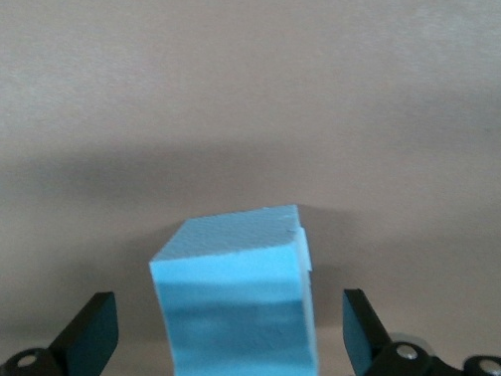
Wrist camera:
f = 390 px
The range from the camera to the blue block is 13.6 centimeters.
